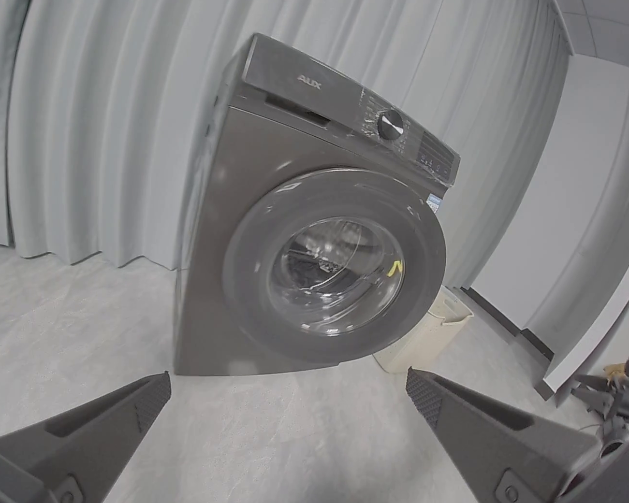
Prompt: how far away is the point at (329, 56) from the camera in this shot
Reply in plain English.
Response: Maybe 31 inches.

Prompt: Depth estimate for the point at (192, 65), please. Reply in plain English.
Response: Estimated at 25 inches.

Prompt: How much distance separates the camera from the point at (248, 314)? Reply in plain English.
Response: Close to 20 inches.

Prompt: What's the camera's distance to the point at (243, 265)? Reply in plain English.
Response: It's roughly 18 inches from the lens.

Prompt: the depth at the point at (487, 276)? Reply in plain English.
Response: It's 91 inches away.

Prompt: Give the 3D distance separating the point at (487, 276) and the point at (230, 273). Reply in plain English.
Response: Looks like 105 inches.

